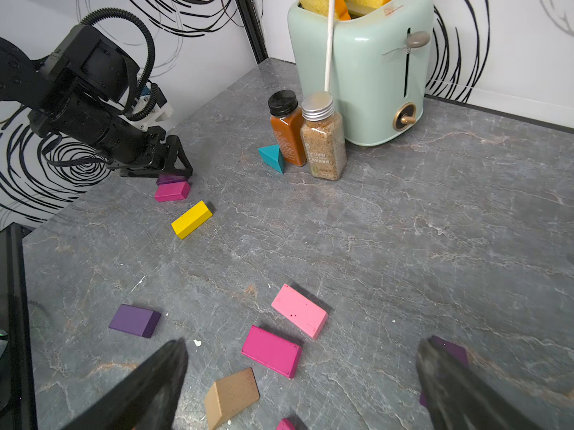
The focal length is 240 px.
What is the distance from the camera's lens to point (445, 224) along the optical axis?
0.287 meters

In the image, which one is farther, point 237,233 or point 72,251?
point 72,251

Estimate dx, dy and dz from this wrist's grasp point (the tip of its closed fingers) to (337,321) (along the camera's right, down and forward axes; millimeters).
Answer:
(50, 60, 169)

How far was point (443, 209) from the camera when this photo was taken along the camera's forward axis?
0.298 meters

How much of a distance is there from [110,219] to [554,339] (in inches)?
25.58

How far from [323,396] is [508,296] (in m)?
0.207

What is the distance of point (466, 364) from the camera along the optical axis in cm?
20.6

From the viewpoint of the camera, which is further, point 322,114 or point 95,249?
point 95,249

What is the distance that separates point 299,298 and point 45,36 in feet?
2.130

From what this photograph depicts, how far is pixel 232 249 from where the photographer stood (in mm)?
360

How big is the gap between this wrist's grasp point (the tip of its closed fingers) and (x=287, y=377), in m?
0.188

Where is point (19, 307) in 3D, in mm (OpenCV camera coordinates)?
(-431, 139, 416)

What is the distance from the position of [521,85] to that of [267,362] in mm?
513

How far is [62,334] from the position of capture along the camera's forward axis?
366 mm

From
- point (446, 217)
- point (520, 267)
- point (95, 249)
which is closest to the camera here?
point (520, 267)

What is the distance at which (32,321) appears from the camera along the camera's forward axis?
1.295 feet

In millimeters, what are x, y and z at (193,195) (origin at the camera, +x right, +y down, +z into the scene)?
(-170, -34, 453)

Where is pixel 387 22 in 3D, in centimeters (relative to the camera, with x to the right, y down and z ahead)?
(11.5, -20.4, 26.5)

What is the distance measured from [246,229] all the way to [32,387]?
0.329m

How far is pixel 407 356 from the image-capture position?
0.229 meters

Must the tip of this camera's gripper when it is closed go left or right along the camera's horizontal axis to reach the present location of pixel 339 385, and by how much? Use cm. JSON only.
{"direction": "right", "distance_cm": 4.6}

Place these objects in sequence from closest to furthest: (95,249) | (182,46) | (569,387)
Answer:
(569,387) → (95,249) → (182,46)

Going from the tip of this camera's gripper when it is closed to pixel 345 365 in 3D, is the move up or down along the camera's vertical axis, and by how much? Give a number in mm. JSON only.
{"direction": "down", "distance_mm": 91}

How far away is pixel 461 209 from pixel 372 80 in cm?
18.9

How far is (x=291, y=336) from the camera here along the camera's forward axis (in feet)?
0.889

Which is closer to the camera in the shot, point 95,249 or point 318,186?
point 318,186

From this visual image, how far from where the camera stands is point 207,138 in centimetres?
54.7
